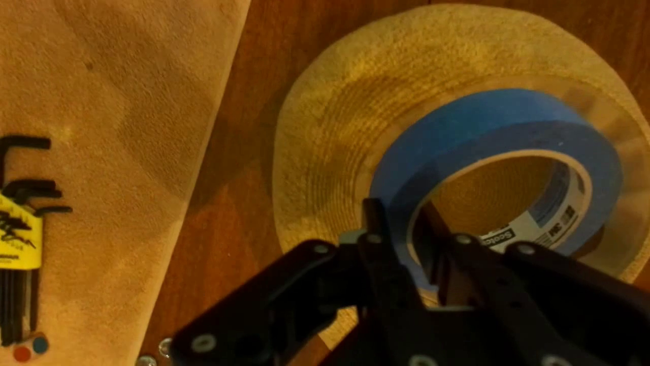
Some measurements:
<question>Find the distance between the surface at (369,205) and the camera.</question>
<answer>I'd say 15.8 cm.</answer>
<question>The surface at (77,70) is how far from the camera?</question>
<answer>The camera is 33.5 cm from the surface at (77,70).</answer>
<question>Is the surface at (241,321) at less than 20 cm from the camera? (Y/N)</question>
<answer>Y.</answer>
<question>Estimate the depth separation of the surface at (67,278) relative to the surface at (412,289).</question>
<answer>The surface at (67,278) is 25.4 cm farther back.</answer>
